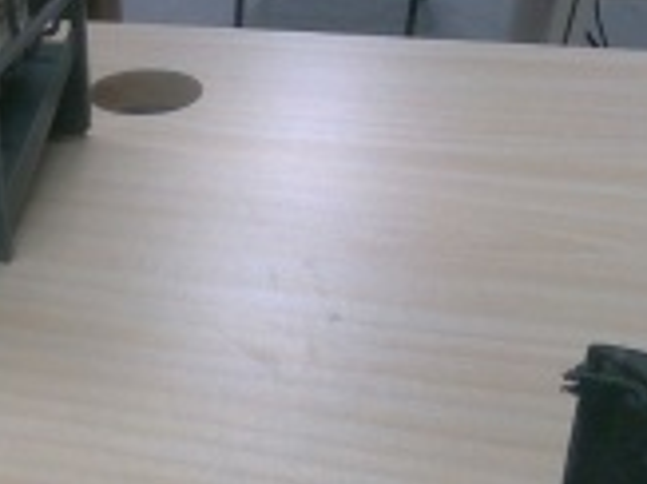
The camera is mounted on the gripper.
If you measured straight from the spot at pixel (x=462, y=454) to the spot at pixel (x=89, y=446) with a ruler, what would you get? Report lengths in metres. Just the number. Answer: 0.090
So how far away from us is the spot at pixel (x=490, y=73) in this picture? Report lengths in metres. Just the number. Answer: 0.421
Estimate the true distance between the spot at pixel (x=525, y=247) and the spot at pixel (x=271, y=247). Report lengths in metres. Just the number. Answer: 0.081
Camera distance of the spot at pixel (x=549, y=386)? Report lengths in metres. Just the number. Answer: 0.238
